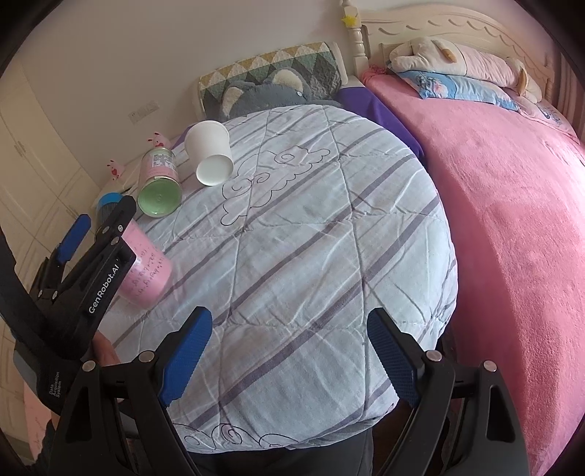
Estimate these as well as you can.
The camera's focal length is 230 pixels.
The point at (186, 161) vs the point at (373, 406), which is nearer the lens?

Of the point at (186, 161) and the point at (373, 406), the shallower in depth is the point at (373, 406).

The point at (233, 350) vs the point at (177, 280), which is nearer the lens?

Of the point at (233, 350) and the point at (177, 280), the shallower in depth is the point at (233, 350).

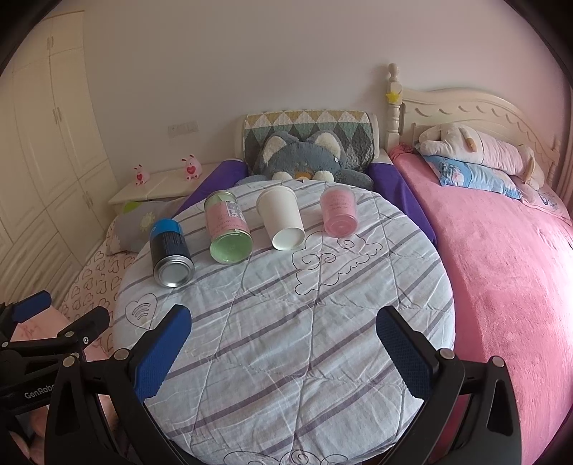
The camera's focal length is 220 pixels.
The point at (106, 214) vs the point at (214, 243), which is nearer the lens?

Of the point at (106, 214) and the point at (214, 243), the shallower in depth is the point at (214, 243).

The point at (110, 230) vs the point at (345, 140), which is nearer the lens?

Of the point at (110, 230) and the point at (345, 140), the shallower in depth is the point at (345, 140).

